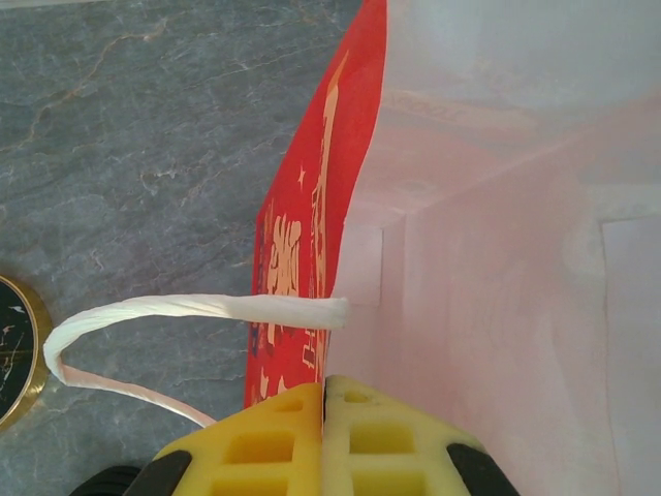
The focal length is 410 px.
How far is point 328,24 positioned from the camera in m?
0.435

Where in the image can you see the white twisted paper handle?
(185,310)

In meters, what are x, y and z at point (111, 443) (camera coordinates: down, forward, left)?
(0.171, 0.352, 0.188)

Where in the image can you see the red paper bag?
(300, 258)

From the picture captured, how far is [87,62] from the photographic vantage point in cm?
43.7

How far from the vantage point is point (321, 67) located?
16.68 inches

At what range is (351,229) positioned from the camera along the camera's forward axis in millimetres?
333

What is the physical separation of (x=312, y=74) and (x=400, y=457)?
1.380 ft

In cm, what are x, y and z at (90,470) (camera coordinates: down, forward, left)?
(19.2, 34.8, 20.4)

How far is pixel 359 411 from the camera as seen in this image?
0.073 metres

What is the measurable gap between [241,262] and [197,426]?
14.8 centimetres

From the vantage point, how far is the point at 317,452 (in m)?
0.062

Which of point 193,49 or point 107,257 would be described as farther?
point 193,49

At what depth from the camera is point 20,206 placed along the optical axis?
40.4cm

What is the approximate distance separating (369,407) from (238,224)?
0.332 m

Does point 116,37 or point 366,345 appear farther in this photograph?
point 116,37

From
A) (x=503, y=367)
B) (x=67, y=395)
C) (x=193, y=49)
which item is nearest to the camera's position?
(x=503, y=367)

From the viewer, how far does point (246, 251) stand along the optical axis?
0.384 meters

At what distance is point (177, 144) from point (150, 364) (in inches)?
8.50
